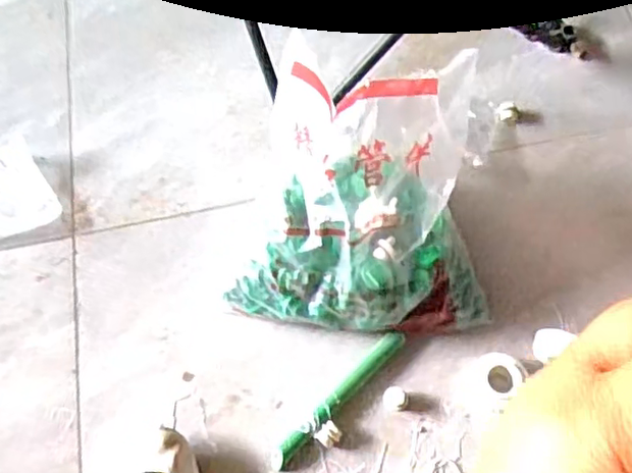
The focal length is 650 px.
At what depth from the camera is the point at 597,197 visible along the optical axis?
0.80m

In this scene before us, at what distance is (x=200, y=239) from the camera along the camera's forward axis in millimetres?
783

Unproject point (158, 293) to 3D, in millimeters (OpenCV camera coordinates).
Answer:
(-187, 67, 774)

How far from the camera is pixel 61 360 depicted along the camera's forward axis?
2.438 ft

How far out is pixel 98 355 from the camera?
752mm

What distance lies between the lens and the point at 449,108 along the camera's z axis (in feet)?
2.27

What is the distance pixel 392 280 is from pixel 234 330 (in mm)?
199

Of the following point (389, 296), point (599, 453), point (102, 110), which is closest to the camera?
point (599, 453)

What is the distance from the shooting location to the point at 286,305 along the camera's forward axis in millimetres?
715

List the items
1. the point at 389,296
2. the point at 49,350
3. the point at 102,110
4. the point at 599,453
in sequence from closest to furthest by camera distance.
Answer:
1. the point at 599,453
2. the point at 389,296
3. the point at 49,350
4. the point at 102,110

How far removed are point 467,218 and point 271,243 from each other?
24.9cm

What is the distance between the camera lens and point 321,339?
72.2cm

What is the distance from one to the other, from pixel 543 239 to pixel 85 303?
1.825ft

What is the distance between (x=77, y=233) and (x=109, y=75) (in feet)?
0.84

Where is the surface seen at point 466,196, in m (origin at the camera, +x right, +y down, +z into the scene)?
(0.185, -0.049, 0.800)

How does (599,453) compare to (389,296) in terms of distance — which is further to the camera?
(389,296)

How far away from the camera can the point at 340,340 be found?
2.364 feet

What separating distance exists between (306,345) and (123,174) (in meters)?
0.35

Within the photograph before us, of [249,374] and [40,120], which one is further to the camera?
[40,120]

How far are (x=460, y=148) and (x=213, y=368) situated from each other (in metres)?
0.37

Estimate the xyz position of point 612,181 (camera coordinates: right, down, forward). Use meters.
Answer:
(0.366, -0.067, 0.806)

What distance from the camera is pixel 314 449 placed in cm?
67.9

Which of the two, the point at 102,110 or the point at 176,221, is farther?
the point at 102,110
